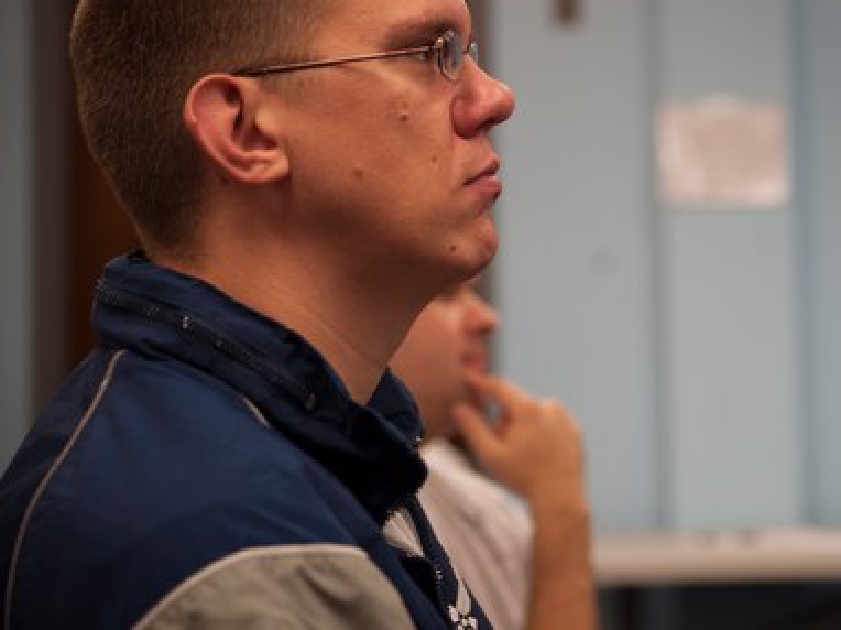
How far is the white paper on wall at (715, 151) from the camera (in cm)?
587.8
